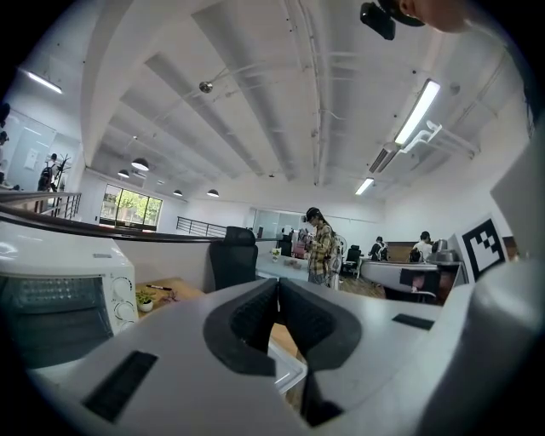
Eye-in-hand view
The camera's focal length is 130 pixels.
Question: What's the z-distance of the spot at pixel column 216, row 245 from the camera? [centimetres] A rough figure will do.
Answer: 98 centimetres

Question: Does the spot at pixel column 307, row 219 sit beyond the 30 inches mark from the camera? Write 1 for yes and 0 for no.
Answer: 1

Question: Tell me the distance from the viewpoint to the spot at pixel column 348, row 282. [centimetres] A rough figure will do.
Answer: 335 centimetres

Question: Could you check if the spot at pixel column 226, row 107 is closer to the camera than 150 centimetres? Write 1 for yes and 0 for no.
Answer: 0

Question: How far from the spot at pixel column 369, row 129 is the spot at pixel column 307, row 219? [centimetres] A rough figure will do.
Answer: 239 centimetres

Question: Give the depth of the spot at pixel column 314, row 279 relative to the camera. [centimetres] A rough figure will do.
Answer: 145 centimetres

